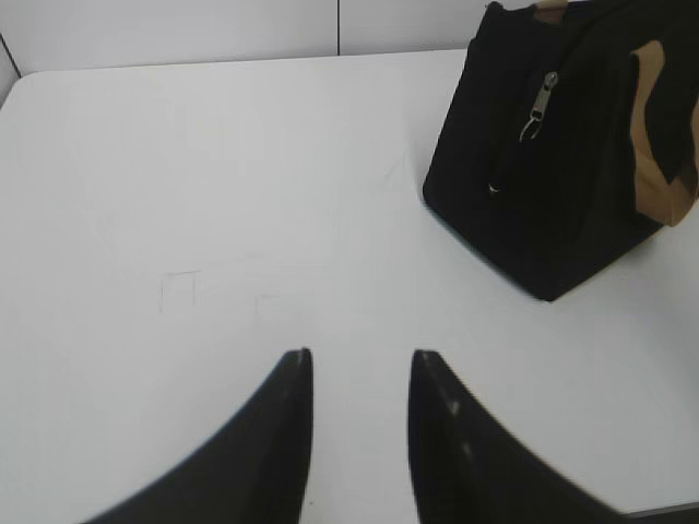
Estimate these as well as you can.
- What distance lies between the boxy black fabric tote bag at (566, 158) and the tips of the gripper, in millimeters? Say it as you would aloud.
- two hundred seventy-five millimetres
